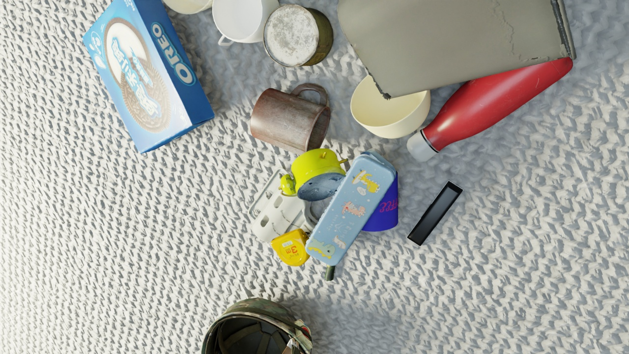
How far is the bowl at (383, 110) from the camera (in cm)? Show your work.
Edge pixels: (350, 99), (426, 118)
Actual span ≈ 11.6 cm
Span in pixels = √((426 − 350)² + (118 − 99)²) = 78 px
Focal length ≈ 450 px
Depth = focal length × actual span / span in pixels = 450 × 11.6 / 78 = 66.9 cm
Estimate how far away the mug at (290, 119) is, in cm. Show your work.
Edge pixels: (250, 119), (330, 119)
Actual span ≈ 13.0 cm
Span in pixels = 330 − 250 = 80 px
Depth = focal length × actual span / span in pixels = 450 × 13.0 / 80 = 73.1 cm
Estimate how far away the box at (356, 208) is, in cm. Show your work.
Edge pixels: (381, 156), (316, 259)
Actual span ≈ 18.4 cm
Span in pixels = √((381 − 316)² + (259 − 156)²) = 122 px
Depth = focal length × actual span / span in pixels = 450 × 18.4 / 122 = 67.9 cm
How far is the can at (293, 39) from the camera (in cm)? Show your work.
Edge pixels: (263, 35), (333, 35)
Actual span ≈ 10.8 cm
Span in pixels = 333 − 263 = 70 px
Depth = focal length × actual span / span in pixels = 450 × 10.8 / 70 = 69.4 cm
